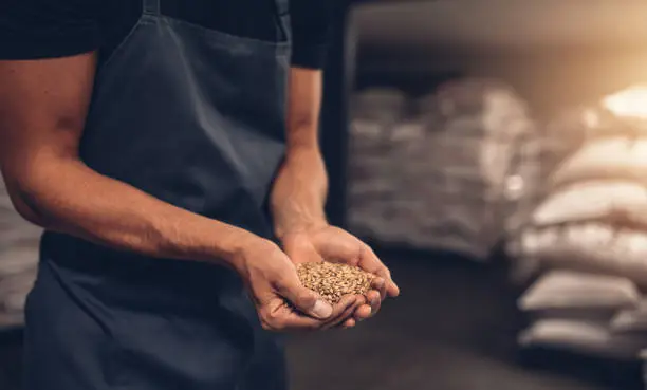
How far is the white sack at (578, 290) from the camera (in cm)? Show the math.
Endpoints: (518, 298), (639, 294)
True size ≈ 37.1 cm
Apparent size = √((639 − 518)² + (298 − 294)²) = 121 px
Focal length ≈ 680 px
Distance from the camera = focal length × true size ÷ apparent size = 680 × 37.1 ÷ 121 = 208.5 cm
